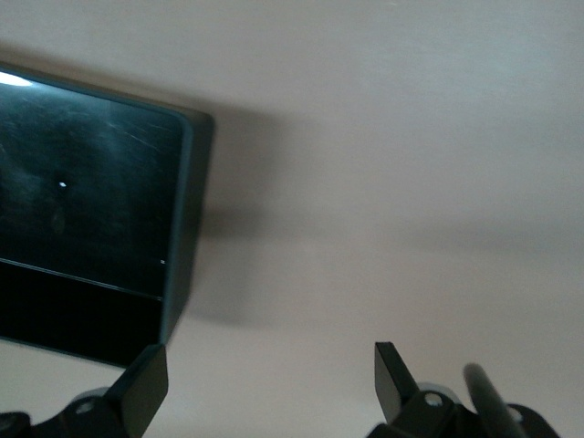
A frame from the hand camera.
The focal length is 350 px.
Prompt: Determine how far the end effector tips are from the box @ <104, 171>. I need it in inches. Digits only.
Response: 10.8

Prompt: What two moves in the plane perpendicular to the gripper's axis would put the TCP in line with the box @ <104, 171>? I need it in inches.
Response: left: 6.8 / up: 3.4

